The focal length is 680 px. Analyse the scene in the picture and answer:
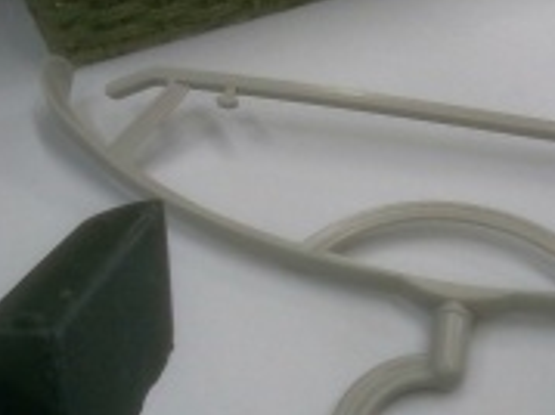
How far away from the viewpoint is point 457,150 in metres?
0.304

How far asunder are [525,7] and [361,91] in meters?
0.151

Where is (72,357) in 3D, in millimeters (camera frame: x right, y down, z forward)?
(-21, 16, 73)

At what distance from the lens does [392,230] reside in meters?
0.270

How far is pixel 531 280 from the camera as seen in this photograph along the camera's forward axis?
24.8 centimetres

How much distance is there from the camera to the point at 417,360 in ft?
0.716

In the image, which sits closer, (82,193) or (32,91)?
(82,193)

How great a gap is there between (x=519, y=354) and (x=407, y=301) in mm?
43

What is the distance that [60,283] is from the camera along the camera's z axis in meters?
0.080

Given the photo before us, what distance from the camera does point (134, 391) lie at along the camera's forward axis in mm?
90

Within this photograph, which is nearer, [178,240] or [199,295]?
[199,295]

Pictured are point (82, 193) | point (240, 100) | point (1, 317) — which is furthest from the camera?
point (240, 100)

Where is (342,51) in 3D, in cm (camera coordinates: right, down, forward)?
(3.7, -8.6, 36.9)

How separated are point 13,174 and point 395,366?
0.630 ft

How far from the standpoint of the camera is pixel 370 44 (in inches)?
14.70

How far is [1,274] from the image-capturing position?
269 millimetres

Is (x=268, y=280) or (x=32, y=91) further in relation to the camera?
(x=32, y=91)

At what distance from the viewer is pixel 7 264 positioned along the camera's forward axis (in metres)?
0.272

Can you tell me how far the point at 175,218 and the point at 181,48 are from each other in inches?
5.29

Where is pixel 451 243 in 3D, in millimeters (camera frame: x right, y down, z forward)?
(70, 14, 265)

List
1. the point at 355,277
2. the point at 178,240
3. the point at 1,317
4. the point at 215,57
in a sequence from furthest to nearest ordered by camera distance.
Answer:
the point at 215,57 > the point at 178,240 > the point at 355,277 > the point at 1,317

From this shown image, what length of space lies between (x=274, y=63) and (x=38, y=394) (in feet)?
1.015

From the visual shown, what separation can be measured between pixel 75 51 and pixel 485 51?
0.221m
